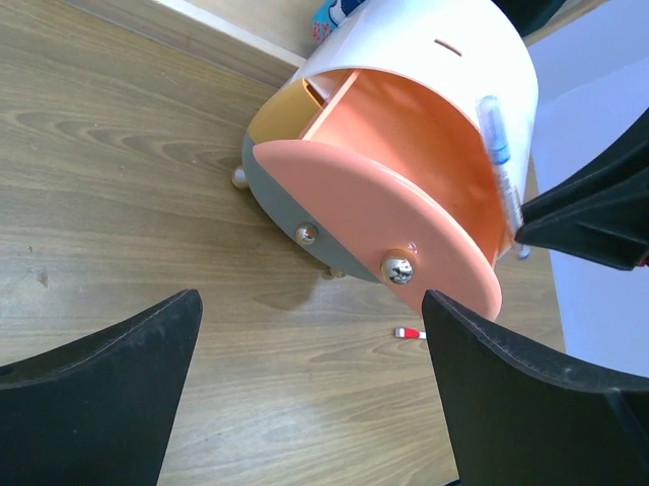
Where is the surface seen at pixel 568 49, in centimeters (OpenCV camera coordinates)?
(47.9, -39.5, 77.9)

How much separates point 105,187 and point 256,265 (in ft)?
0.52

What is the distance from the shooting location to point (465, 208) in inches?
14.20

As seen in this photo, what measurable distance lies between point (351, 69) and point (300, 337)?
28.0 centimetres

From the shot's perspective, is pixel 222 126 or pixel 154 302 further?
pixel 222 126

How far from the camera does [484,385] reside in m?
0.09

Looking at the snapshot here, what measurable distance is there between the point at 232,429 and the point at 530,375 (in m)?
0.35

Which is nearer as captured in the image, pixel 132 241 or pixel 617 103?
pixel 132 241

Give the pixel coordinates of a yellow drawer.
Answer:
(278,111)

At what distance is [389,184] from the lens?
20.9 centimetres

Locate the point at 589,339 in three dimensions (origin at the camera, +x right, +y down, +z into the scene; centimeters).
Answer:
(56.2, 19.7, 84.0)

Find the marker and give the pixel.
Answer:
(499, 152)

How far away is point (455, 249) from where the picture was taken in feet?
0.74

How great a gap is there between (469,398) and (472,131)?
11.58 inches

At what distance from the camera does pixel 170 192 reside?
379mm

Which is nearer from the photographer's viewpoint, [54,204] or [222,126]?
[54,204]

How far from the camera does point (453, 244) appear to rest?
223 millimetres

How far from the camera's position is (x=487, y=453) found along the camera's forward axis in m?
0.09

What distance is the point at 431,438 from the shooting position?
53.5cm
